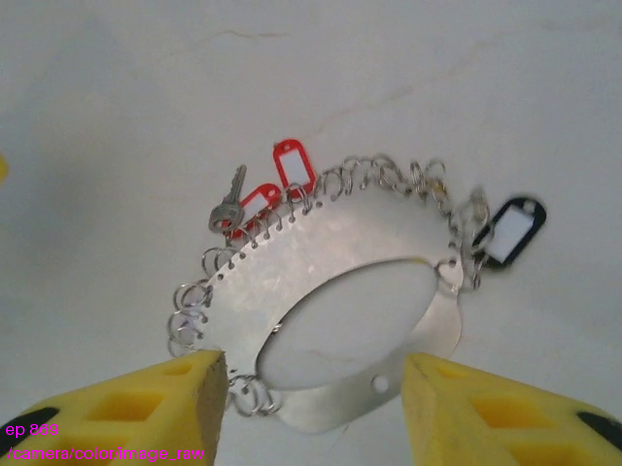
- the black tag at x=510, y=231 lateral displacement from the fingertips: 107 mm right
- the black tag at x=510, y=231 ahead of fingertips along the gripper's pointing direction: 116 mm
